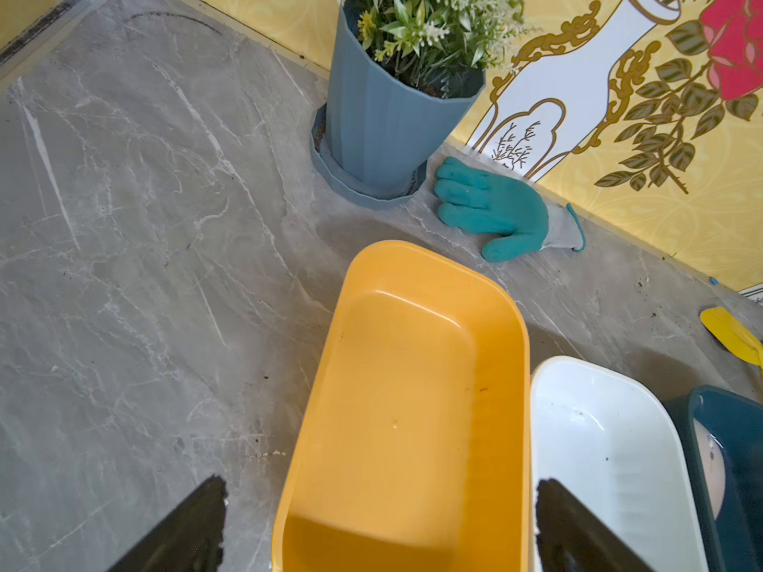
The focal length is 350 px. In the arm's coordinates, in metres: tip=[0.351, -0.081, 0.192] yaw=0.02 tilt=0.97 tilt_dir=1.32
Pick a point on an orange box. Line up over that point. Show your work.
Orange box: pixel (402, 402)
Going straight down, the gripper lands at: (284, 488)
Offset right in the image: about 0.092 m
Offset up in the image: about 0.061 m
Image right, in the arm's axes = (cos(yaw), sin(yaw)) = (cos(0.02), sin(0.02)) = (1.000, 0.020)
Image up, in the arm's axes = (-sin(yaw), cos(yaw)) = (-0.020, 1.000)
Move = offset right * image right + offset up * image up = 0.092 * (1.000, 0.020) + 0.061 * (-0.020, 1.000) = (0.091, 0.063) m
Target = tip + move = (0.351, -0.081) + (0.091, 0.063) = (0.442, -0.018) m
Length of the move = sqrt(0.091^2 + 0.063^2) = 0.111 m
Lined up already (within 0.02 m)? 0.111 >= 0.02, so no
